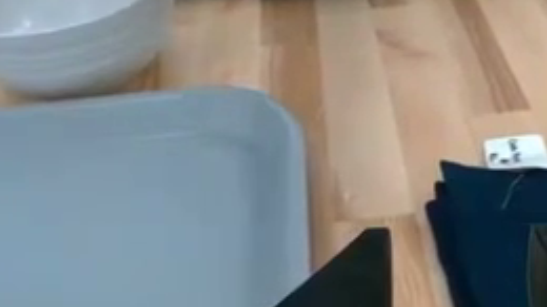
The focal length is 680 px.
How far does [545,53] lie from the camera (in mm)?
461

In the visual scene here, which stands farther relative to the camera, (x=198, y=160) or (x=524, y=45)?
(x=524, y=45)

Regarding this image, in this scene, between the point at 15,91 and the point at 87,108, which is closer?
the point at 87,108

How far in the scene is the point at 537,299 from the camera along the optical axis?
95 mm

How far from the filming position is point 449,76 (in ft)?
1.492

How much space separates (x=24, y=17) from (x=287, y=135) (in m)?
0.239

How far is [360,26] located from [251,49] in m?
0.086

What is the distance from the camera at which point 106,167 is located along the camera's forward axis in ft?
1.407

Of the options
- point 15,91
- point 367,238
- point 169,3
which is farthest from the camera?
point 15,91

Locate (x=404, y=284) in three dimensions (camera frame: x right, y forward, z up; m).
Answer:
(0.064, 0.324, -0.063)

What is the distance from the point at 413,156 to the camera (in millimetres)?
396

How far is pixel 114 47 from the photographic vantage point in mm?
443

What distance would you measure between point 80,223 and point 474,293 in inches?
8.47

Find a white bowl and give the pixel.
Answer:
(49,11)

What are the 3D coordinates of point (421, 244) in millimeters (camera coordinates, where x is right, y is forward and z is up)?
(76, 342, -47)

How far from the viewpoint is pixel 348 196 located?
379 millimetres

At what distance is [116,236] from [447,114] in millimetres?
207

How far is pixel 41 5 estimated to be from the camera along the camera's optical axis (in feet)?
1.727
